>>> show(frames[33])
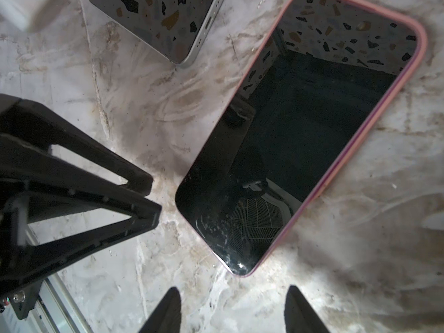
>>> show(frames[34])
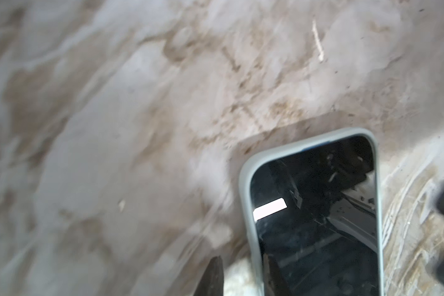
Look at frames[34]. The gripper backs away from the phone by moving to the left.
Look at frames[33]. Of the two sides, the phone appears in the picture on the right.
